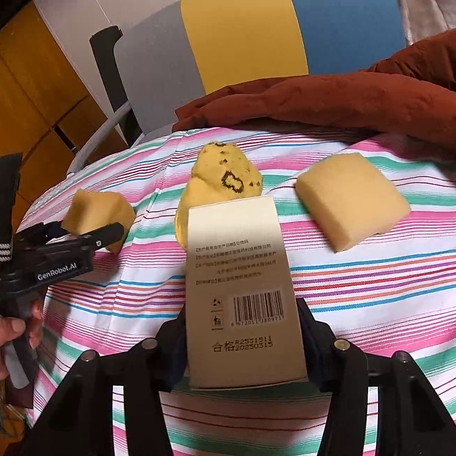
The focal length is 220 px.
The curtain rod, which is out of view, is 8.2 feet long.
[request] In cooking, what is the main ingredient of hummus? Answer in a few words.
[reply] Chickpeas
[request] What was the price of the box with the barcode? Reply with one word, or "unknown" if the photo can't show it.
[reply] Unknown
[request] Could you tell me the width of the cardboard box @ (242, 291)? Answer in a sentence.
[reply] A grasp on the cardboard box @ (242, 291) requires a jaw opening of about 4.8 centimetres.
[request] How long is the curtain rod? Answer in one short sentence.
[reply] The curtain rod is 8.2 feet long.
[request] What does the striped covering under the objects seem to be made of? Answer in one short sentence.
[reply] It seems to be made of fabric.
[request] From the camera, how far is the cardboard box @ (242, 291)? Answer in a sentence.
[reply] The camera's distance to the cardboard box @ (242, 291) comes out to 9.3 centimetres.
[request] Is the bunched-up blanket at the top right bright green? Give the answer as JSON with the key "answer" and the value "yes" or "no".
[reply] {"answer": "no"}
